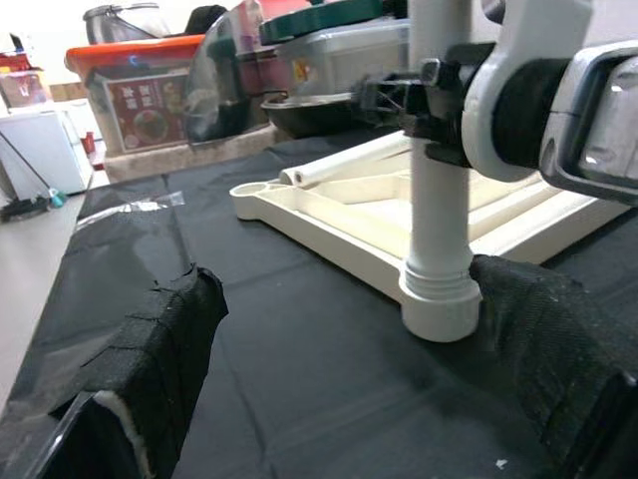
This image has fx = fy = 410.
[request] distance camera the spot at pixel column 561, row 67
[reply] 14.6 centimeters
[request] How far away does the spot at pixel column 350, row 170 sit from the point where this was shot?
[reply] 55.6 centimeters
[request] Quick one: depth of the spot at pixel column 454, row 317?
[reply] 26.2 centimeters
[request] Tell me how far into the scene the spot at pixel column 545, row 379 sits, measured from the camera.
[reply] 7.5 centimeters
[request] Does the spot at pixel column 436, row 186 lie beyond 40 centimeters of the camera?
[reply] no
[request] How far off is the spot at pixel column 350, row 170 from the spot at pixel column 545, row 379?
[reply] 49.6 centimeters
